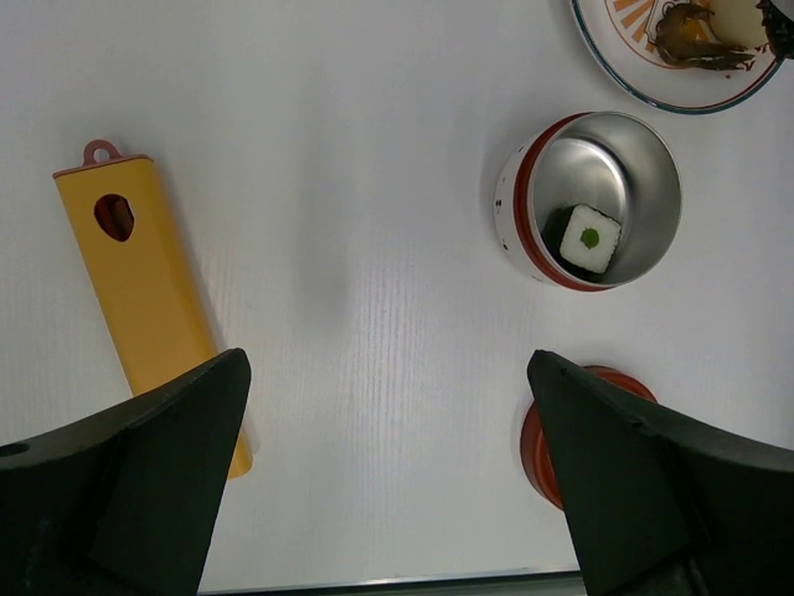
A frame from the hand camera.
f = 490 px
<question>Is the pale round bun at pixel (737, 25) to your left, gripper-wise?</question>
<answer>No.</answer>
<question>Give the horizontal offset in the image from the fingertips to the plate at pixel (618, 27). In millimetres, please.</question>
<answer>right 159</answer>
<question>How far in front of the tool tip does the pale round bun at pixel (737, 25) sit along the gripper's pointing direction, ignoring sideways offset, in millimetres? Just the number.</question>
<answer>297</answer>
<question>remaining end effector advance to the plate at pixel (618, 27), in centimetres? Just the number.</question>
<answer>29.5</answer>
